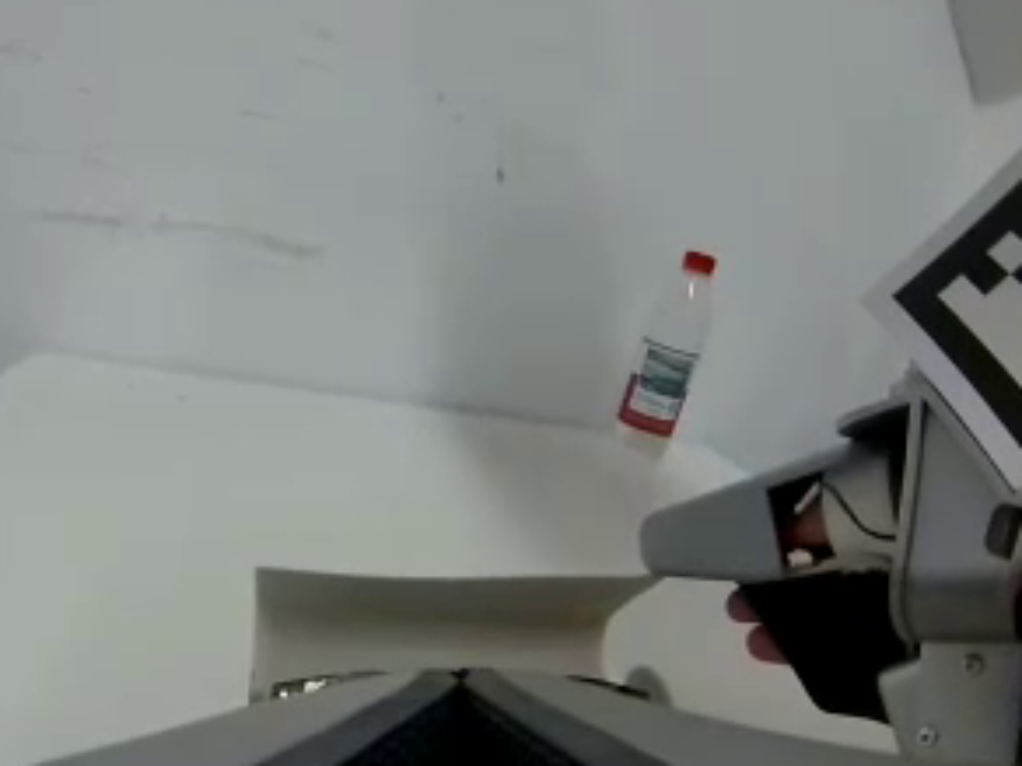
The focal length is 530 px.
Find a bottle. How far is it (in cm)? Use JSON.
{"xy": [677, 327], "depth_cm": 51.3}
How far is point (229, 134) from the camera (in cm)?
44.8
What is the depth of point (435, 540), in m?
0.336
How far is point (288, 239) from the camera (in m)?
0.492
